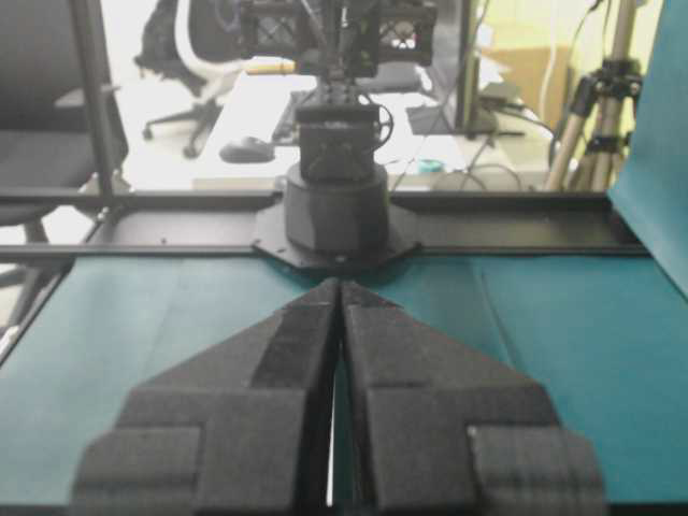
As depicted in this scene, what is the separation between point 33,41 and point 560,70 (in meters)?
1.65

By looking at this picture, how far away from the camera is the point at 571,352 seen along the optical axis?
1.960ft

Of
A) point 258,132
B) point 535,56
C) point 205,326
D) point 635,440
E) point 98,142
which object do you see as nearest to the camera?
point 635,440

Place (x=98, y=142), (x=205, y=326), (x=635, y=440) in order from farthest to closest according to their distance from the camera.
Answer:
(x=98, y=142)
(x=205, y=326)
(x=635, y=440)

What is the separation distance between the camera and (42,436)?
512mm

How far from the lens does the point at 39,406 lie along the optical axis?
542 millimetres

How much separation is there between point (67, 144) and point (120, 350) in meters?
1.41

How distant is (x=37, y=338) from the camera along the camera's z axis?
62.3 cm

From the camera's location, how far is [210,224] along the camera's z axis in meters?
0.85

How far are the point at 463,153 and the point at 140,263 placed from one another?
29.56 inches

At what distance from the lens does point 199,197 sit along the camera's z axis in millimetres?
886

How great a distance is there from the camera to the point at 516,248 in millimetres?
759

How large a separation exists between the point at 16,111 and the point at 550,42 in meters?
1.70

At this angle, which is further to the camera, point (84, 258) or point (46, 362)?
point (84, 258)

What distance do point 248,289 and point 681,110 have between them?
0.44 meters

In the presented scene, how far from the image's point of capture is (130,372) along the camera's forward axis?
1.900ft

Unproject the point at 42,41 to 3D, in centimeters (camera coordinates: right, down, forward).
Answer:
(-77.3, -59.0, 181.4)

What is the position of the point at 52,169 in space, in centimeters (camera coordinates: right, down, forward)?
(-69.5, -23.9, 168.8)

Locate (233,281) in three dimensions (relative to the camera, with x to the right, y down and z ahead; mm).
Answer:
(-108, 13, 713)

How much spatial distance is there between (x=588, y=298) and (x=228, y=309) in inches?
13.68

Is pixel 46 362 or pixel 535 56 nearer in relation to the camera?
pixel 46 362

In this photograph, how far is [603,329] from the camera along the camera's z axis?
629 mm

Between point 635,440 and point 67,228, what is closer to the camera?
point 635,440
